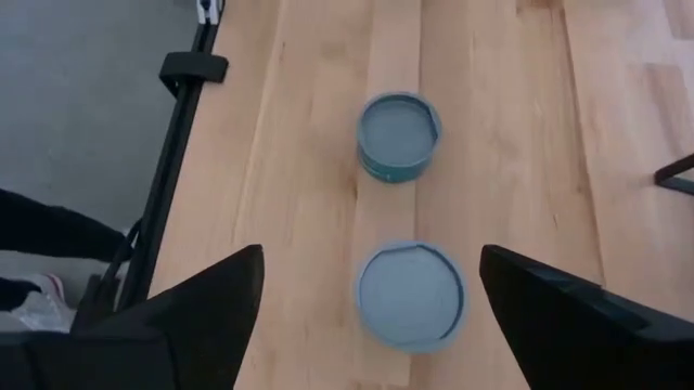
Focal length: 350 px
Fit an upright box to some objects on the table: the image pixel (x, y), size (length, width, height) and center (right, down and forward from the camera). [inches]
- round teal container: [399, 133]; [2.7, 2.4, 1.2]; [1.5, -1.7, 11.0] in

